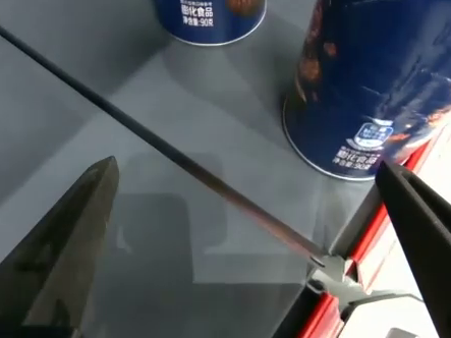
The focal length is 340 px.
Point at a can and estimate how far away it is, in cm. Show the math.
Pixel: (208, 20)
Edge pixels: (160, 20), (261, 20)
Span in the image = 261 - 160 = 101 px
Actual span ≈ 5.9 cm
Distance from the camera = focal length · actual span / span in the image = 340 · 5.9 / 101 = 19.9 cm
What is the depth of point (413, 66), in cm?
10.2
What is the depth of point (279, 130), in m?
0.173
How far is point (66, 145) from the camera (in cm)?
17.3
